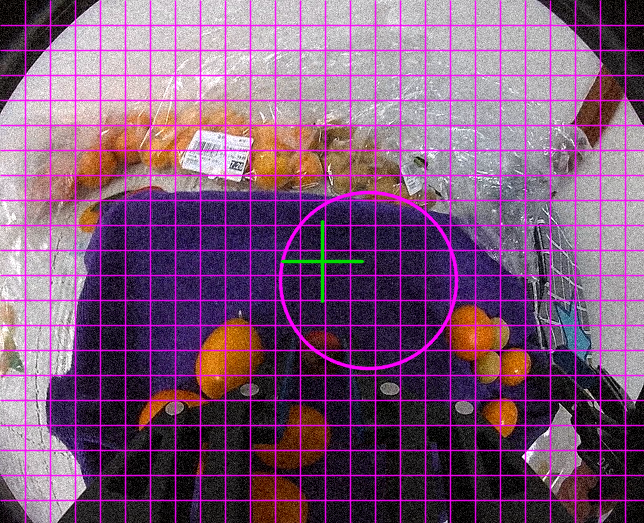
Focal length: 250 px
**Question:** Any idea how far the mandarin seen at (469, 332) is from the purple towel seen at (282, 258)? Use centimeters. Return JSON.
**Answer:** {"estimate_cm": 13.8}

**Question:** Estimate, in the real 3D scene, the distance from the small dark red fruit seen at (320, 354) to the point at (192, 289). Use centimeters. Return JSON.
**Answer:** {"estimate_cm": 8.3}

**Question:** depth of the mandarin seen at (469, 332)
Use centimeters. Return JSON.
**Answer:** {"estimate_cm": 14.5}

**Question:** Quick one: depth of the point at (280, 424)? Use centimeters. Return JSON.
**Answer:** {"estimate_cm": 6.7}

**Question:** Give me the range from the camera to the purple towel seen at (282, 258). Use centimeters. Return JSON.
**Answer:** {"estimate_cm": 16.0}

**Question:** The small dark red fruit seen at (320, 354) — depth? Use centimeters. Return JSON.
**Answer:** {"estimate_cm": 11.1}

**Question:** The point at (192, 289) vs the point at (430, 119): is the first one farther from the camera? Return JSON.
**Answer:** {"estimate": false}

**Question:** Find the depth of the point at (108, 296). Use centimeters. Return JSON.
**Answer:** {"estimate_cm": 9.6}

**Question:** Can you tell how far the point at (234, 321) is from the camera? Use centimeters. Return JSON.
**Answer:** {"estimate_cm": 11.3}

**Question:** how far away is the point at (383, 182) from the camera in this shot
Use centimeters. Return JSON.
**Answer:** {"estimate_cm": 19.8}

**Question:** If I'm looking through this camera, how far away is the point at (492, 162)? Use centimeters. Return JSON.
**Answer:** {"estimate_cm": 18.4}

